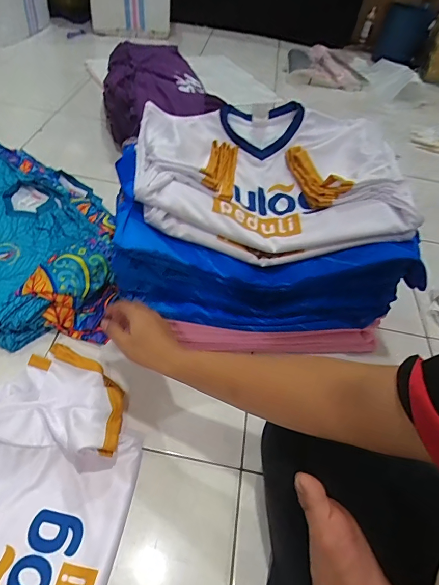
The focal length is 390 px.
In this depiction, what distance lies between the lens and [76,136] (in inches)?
52.85

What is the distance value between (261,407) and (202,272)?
10.23 inches

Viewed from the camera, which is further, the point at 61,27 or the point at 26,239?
the point at 61,27

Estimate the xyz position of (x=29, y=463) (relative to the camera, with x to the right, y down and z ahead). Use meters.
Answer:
(-0.294, 0.265, 0.549)

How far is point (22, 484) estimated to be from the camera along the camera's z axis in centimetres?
53.1

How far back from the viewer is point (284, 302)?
72.1cm

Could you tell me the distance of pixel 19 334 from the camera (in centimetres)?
70.9

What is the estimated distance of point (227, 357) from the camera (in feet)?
1.63

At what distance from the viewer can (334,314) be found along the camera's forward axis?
765mm

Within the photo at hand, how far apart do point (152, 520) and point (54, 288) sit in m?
0.46

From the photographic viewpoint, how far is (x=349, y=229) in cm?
70.0

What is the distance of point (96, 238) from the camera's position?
0.80 meters

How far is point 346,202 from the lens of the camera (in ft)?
2.32

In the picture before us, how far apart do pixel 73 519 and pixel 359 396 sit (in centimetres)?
43.3

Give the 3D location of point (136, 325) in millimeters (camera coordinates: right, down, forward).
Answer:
(-122, 49, 553)

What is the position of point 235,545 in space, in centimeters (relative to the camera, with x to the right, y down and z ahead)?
(2.5, 37.7, 53.7)

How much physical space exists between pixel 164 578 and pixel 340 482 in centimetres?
28.1

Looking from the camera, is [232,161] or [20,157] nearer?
[232,161]

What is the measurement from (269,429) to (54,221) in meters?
0.69

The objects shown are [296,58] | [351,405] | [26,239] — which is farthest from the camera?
[296,58]

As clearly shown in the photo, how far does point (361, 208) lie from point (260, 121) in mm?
279

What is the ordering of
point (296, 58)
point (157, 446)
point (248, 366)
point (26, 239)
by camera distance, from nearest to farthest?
point (248, 366)
point (157, 446)
point (26, 239)
point (296, 58)

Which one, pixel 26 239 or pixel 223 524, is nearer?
pixel 223 524
